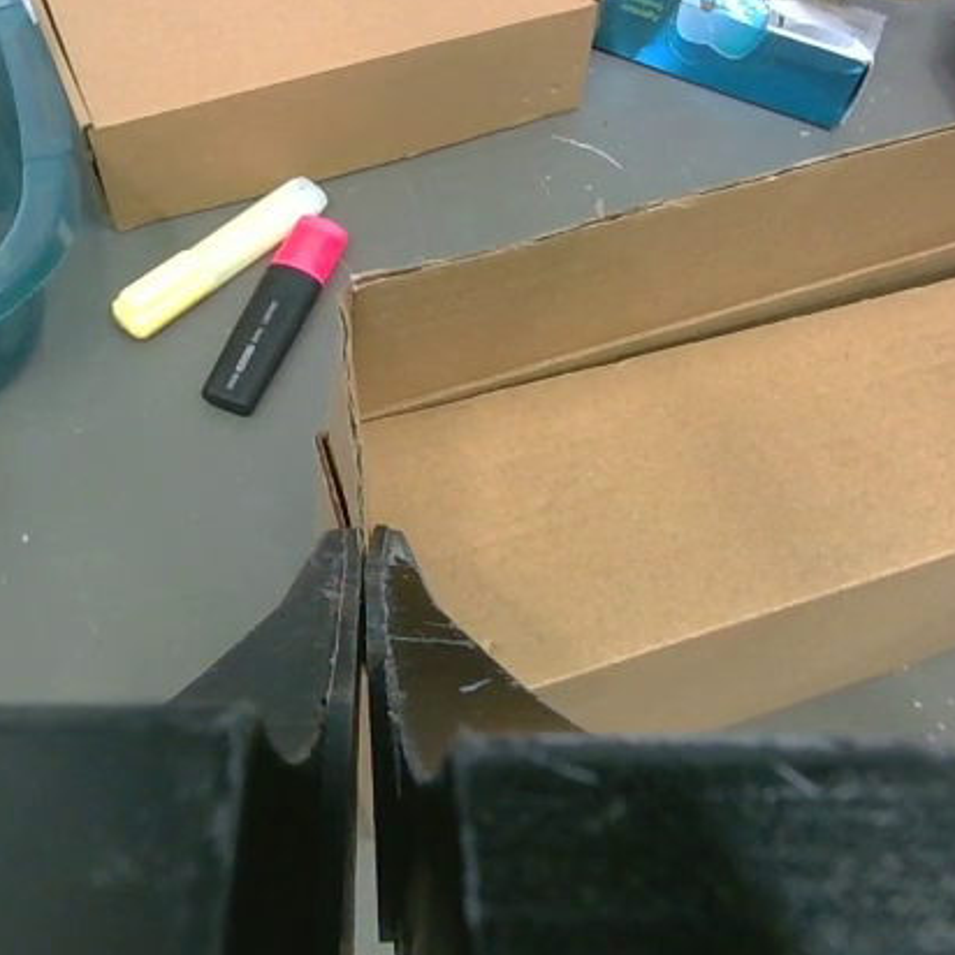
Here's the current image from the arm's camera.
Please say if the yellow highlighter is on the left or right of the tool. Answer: left
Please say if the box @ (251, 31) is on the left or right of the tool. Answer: left
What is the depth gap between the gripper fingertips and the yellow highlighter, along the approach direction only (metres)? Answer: 0.239
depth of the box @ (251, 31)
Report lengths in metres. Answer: 0.427
